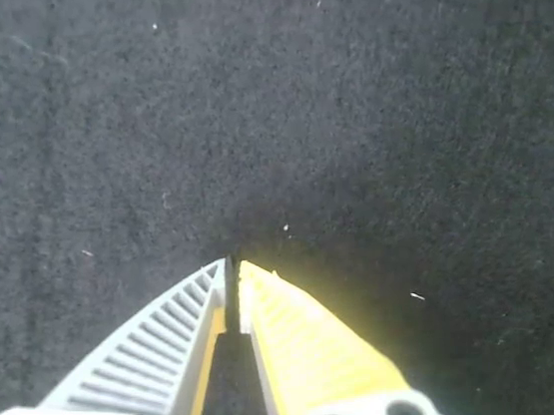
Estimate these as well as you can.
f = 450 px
**Question:** Estimate the real-world distance between pixel (425, 140) and pixel (265, 265). In cm, please. Answer in a sentence.
**Answer:** I get 5.9 cm.

**Question:** What is the direct line distance between pixel (67, 17) and pixel (297, 207) (cm)? Tell me briefly.
**Answer:** Estimated: 8.4 cm.

**Question:** Tell me how far into the scene pixel (425, 140) sits, measured from the camera. In cm, please. Answer in a sentence.
**Answer:** The camera is 12.8 cm from pixel (425, 140).

**Question:** How far away does pixel (340, 11) sit from the point where this was shot (cm)? Tell me briefly.
**Answer:** About 12.5 cm from the camera.

**Question:** Estimate, in the real 3D scene, the distance from pixel (97, 387) to pixel (160, 32). In cm, please. Tell me briefly.
**Answer:** Estimated: 9.3 cm.

**Question:** How far does pixel (265, 265) lie from the point of view of this shot (cm)? Tell me briefly.
**Answer:** 13.5 cm.

**Question:** please estimate depth for pixel (160, 32)
In cm, please. Answer in a sentence.
**Answer:** It's roughly 12.7 cm from the lens.

**Question:** What's the distance to pixel (67, 17) from the camera position (cm)? Answer in a sentence.
**Answer:** It's about 12.7 cm away.

